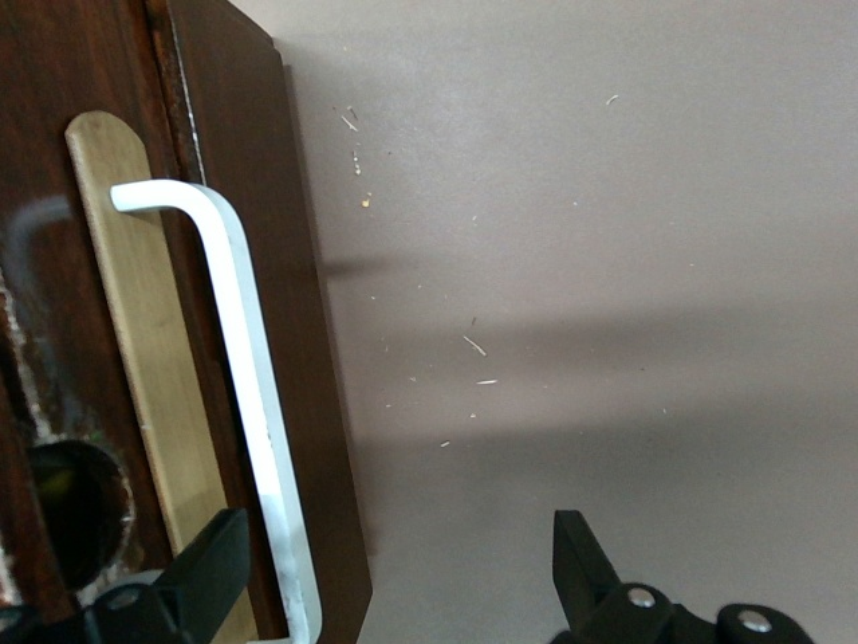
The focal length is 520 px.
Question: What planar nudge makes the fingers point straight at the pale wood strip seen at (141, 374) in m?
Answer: Left: 0.073 m; up: 0.050 m

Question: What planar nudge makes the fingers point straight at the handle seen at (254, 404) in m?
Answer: Left: 0.044 m; up: 0.040 m

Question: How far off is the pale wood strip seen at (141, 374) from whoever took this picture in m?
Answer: 0.148 m

